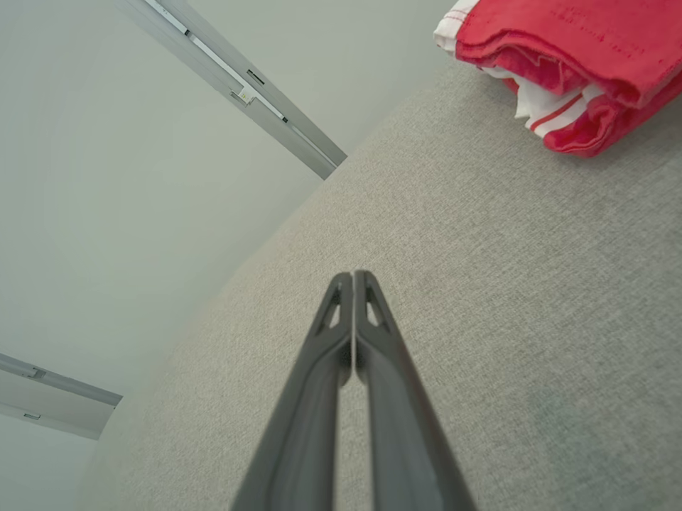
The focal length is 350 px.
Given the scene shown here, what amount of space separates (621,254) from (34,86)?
2.755ft

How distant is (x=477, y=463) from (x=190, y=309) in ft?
2.980

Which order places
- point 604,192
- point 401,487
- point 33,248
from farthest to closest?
point 33,248 > point 604,192 > point 401,487

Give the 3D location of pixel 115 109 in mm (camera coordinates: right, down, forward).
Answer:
(-411, -267, 631)

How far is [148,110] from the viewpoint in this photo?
0.642 metres

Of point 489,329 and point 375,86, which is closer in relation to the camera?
point 489,329

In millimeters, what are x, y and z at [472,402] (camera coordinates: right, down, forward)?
(61, 69, 162)

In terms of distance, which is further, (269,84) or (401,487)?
(269,84)

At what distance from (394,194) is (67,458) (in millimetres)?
1196

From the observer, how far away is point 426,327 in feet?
0.650

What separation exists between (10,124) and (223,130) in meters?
0.380

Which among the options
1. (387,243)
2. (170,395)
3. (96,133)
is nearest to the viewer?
(387,243)

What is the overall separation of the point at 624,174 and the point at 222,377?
1.130 feet

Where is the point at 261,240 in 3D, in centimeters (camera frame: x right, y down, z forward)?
(-18.6, -3.4, 83.0)

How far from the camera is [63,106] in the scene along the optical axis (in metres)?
0.615

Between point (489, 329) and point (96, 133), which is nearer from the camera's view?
point (489, 329)

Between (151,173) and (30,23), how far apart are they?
0.295m

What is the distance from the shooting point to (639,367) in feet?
0.414

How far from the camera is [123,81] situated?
608 millimetres

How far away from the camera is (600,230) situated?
0.520 feet

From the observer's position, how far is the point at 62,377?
1.017m

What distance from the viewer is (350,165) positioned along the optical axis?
413mm

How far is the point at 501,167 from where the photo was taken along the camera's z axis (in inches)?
8.62
